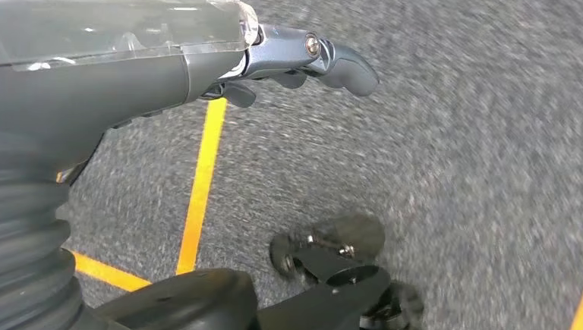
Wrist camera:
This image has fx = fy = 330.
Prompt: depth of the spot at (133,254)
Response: 77.5 centimeters

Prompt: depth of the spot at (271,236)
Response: 67.1 centimeters

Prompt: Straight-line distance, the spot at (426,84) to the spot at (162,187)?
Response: 58.2 centimeters

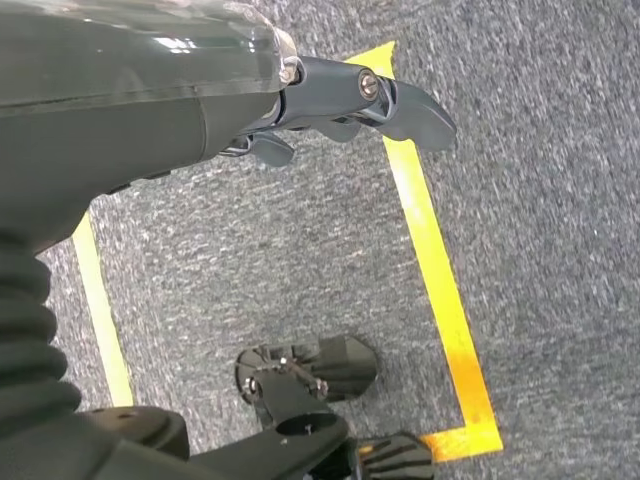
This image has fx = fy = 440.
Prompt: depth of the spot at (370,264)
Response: 63.4 centimeters

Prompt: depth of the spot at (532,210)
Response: 57.2 centimeters

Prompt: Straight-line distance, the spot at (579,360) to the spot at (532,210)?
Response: 21.3 centimeters

